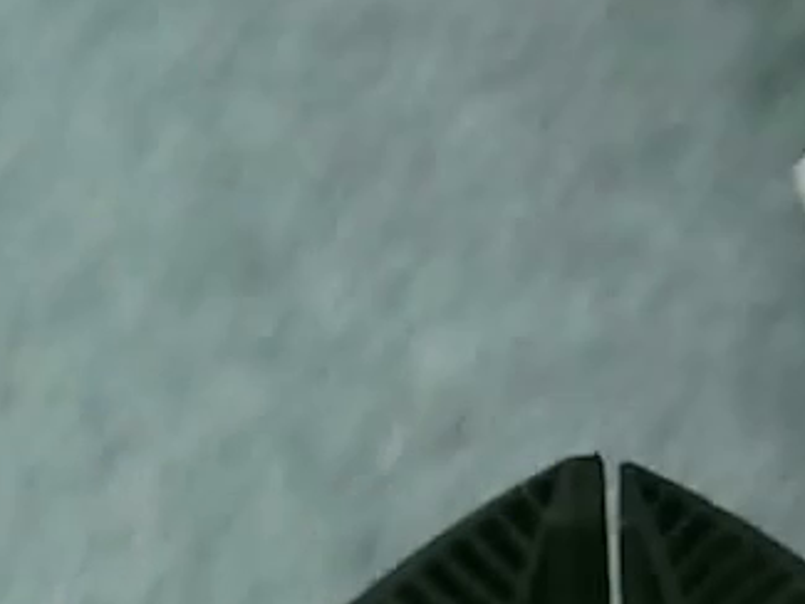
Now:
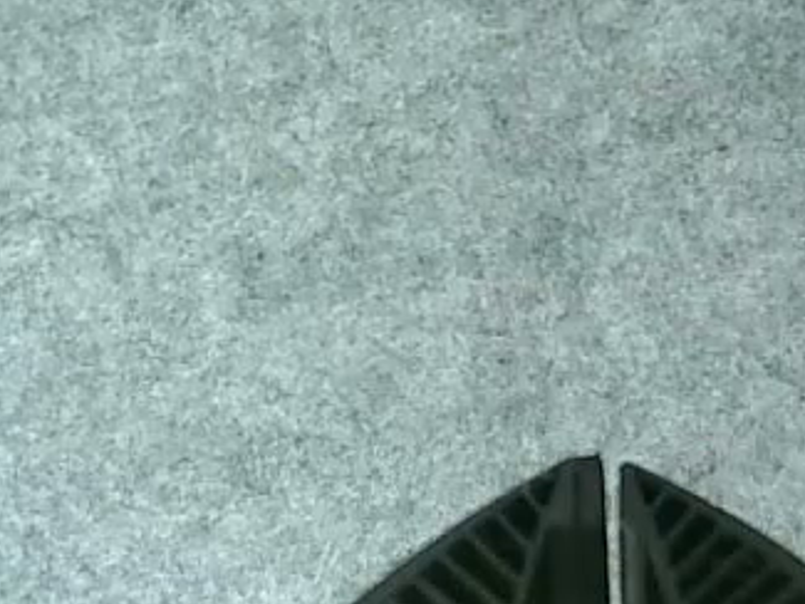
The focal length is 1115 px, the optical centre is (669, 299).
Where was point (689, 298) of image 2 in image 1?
hidden
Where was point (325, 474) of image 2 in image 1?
out of view
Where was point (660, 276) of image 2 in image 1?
hidden
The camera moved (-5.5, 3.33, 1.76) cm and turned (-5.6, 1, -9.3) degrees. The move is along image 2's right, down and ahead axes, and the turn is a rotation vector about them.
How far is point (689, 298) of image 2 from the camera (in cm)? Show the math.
Match in image 1: hidden, so can't triangulate
Depth: about 25.4 cm
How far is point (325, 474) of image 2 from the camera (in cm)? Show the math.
Match in image 1: out of view, so can't triangulate
Depth: about 26.7 cm
